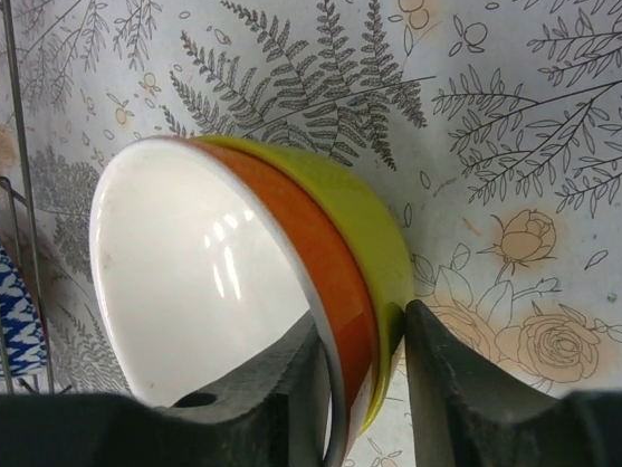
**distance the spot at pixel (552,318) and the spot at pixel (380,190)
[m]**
0.075 metres

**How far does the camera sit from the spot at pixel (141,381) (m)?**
0.188 metres

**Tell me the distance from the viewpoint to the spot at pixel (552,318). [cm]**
15.1 centimetres

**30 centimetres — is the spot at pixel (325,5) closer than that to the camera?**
Yep

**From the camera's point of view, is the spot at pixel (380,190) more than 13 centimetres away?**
Yep

